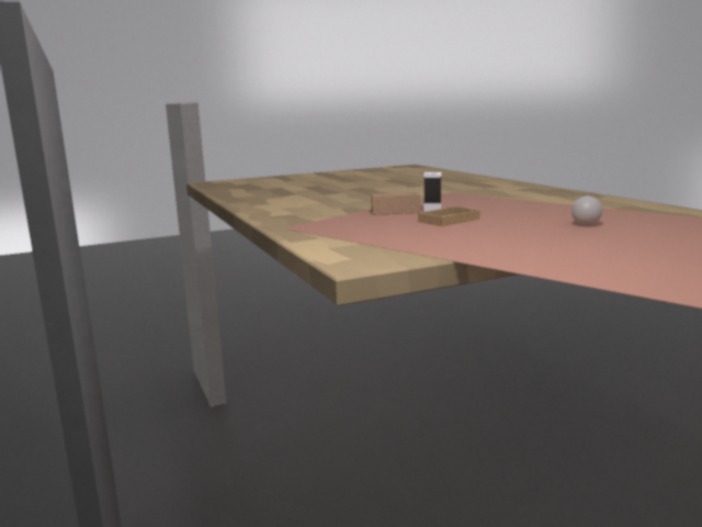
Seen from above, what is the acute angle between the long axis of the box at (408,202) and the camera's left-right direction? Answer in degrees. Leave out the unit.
3
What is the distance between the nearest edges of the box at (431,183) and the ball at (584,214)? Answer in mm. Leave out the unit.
196
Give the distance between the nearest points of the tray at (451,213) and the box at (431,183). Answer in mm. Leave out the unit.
19
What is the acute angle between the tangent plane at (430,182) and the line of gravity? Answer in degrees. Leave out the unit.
0
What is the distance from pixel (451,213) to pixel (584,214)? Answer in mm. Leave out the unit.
197
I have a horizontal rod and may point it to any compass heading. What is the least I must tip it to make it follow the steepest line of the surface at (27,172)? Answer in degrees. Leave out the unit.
90
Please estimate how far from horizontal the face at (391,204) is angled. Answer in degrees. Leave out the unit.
90
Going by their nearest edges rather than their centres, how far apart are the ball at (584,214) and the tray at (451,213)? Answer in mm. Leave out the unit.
128
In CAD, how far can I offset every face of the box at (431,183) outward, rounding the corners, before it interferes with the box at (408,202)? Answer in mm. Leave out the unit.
6
